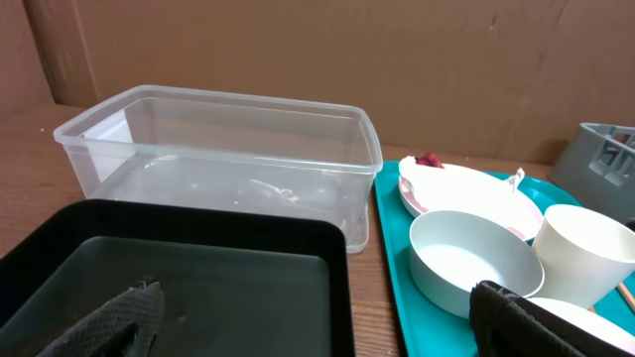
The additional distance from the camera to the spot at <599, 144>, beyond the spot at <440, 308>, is 7.4 inches.
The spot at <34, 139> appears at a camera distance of 19.6 inches.
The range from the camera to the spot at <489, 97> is 22.4 inches.
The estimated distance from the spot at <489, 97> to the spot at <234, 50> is 18.1 inches.
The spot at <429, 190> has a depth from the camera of 15.3 inches.
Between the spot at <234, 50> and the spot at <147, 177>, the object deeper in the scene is the spot at <234, 50>.
